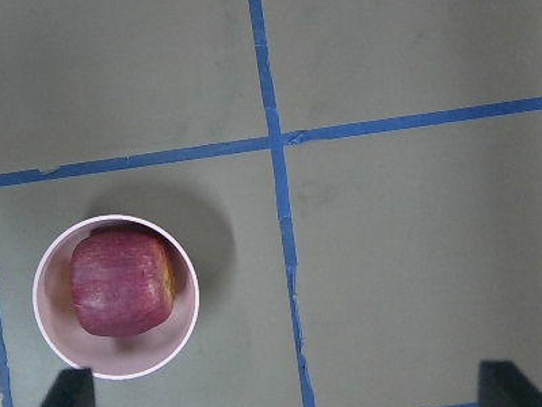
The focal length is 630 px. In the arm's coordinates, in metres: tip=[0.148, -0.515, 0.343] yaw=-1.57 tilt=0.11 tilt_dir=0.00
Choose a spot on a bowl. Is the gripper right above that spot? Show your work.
Bowl: at (129, 357)
Where the gripper would land: (255, 227)
Offset right in the image ≈ -0.100 m
Offset up in the image ≈ -0.096 m
Image right, in the arm's axes = (cos(yaw), sin(yaw)) = (cos(-1.57), sin(-1.57)) = (0.001, -1.000)
Image up, in the arm's axes = (-sin(yaw), cos(yaw)) = (1.000, 0.001)
Move = offset right × image right + offset up × image up = -0.100 × (0.001, -1.000) + (-0.096) × (1.000, 0.001) = (-0.096, 0.100) m
New position = tip + move = (0.148, -0.515) + (-0.096, 0.100) = (0.052, -0.415) m
Length of the move = √((-0.096)² + 0.100²) = 0.139 m
Lined up (within 0.02 m)? 0.139 ≥ 0.02, so no
